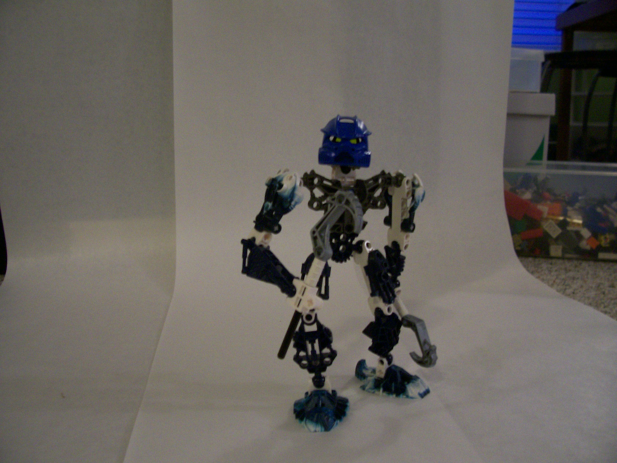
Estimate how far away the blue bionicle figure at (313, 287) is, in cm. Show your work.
Edge pixels: (337, 115), (337, 424)
Actual size ≈ 21.0 cm
Size in pixels = 424 - 115 = 309 px
Focal length ≈ 610 px
Distance from the camera = focal length · actual size / size in pixels = 610 · 21.0 / 309 = 41.5 cm
